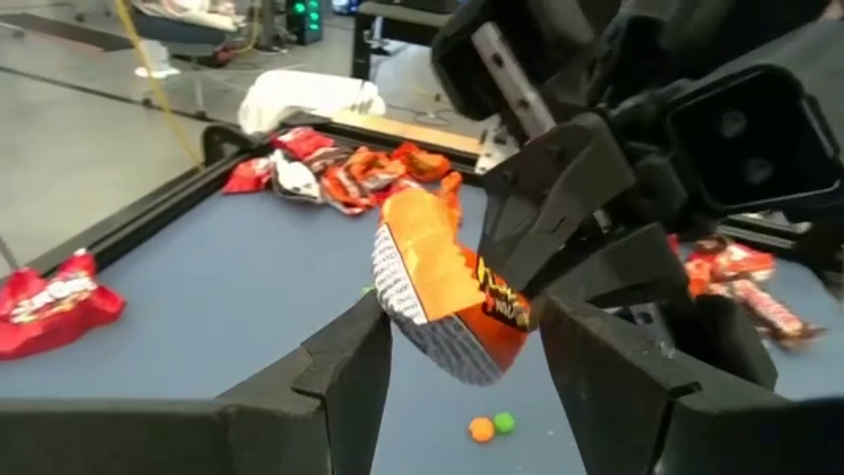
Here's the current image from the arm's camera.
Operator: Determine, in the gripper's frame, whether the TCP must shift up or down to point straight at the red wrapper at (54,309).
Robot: down
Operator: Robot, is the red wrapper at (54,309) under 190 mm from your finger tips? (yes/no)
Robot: no
